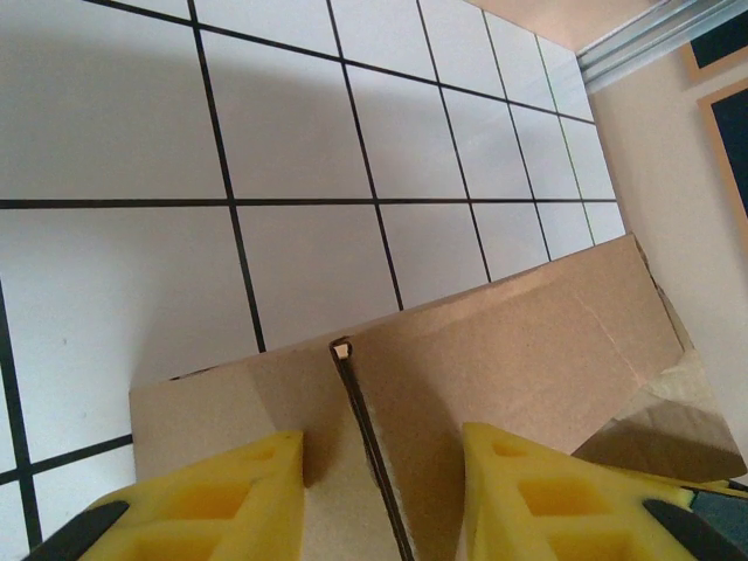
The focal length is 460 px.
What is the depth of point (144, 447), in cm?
17.7
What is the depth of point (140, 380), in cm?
19.4
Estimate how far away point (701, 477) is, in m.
0.209
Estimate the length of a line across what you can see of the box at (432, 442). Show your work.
Real size: about 4.2 cm
Opposite edges: (393, 316), (460, 531)
Size in pixels = sqrt((460 - 393)^2 + (531 - 316)^2) = 225 px
